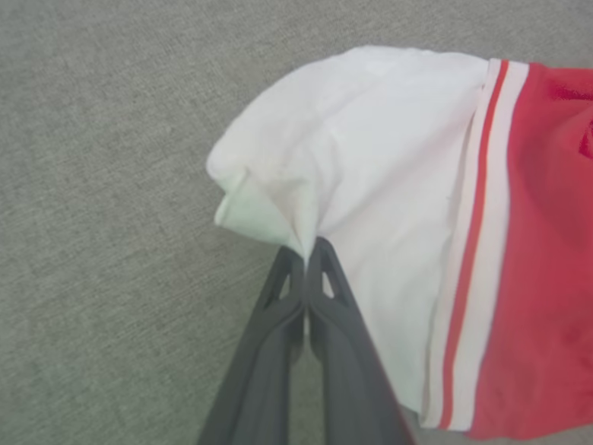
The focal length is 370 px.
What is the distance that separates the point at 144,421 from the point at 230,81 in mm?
134

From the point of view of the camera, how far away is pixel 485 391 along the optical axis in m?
0.119

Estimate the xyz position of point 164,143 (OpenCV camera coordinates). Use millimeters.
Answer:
(-53, -32, 151)

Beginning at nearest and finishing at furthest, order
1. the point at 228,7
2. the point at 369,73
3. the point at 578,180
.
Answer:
the point at 578,180 < the point at 369,73 < the point at 228,7

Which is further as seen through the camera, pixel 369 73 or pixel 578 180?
pixel 369 73

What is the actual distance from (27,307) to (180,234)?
0.055 meters

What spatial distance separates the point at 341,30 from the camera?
0.178 meters

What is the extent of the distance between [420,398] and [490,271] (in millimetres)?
50

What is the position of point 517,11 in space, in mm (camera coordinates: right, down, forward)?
(121, -116, 192)

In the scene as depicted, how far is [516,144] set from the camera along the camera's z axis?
0.140 m

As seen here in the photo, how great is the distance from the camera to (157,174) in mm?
146

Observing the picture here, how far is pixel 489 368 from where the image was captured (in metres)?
0.118

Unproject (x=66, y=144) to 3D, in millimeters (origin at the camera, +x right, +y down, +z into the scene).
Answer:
(-90, -31, 149)

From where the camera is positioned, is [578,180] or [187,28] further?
[187,28]

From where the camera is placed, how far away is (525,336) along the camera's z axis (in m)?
0.118

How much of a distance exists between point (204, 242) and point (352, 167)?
0.198 feet

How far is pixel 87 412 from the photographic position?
0.390 ft

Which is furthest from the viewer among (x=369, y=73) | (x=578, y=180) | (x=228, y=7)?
(x=228, y=7)

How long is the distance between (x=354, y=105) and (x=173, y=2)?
0.355 feet

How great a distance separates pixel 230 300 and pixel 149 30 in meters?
0.130

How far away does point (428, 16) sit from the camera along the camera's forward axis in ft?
0.608

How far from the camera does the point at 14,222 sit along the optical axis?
0.451 ft
